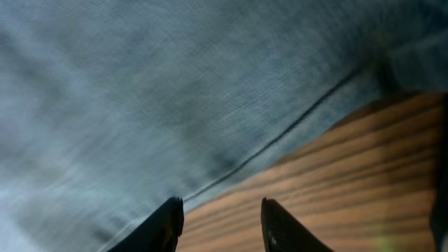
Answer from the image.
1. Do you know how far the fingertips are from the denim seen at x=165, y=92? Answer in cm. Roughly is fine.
About 5 cm
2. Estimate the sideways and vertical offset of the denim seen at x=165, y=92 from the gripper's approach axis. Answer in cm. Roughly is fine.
2 cm left, 5 cm up
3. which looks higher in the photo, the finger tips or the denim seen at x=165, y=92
The denim seen at x=165, y=92
